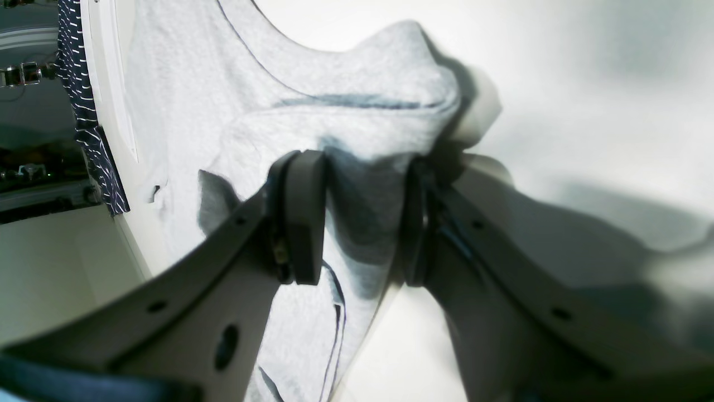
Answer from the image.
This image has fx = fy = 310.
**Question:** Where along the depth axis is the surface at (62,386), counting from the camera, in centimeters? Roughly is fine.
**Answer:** 4 cm, roughly.

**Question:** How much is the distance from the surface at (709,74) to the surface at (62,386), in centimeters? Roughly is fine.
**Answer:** They're about 13 cm apart.

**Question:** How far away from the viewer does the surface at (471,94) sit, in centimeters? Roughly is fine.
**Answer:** It's 10 cm away.

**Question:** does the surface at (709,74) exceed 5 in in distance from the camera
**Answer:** no

